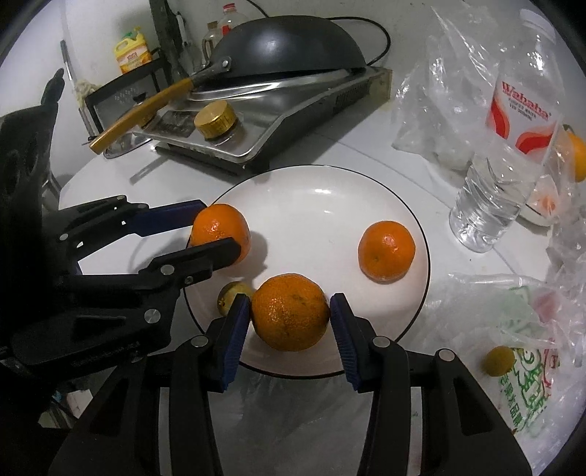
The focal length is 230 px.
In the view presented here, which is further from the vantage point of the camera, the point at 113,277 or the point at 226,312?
the point at 226,312

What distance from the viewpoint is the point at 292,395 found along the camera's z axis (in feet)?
0.38

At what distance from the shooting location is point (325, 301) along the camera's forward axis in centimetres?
11.8

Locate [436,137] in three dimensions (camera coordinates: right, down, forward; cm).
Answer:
(18.2, -12.7, 21.8)

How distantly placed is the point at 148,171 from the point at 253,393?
1.189ft

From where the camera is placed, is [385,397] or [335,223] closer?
[385,397]

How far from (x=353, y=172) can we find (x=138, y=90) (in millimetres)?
1126

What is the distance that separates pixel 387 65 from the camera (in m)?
0.36

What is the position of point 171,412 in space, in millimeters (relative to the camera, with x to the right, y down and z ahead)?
(-32, 47, 42)

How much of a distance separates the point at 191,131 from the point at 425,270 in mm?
260

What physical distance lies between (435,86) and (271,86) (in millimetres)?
194

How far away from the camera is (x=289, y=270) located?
0.554ft

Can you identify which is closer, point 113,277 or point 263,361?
point 113,277

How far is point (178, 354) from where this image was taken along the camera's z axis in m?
0.07

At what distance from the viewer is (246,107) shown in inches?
8.25

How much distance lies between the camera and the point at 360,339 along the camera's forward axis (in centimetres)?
7.9

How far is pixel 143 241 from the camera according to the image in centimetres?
21.4

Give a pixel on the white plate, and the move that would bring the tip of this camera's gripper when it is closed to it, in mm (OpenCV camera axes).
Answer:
[323, 238], offset (26, -37, 54)
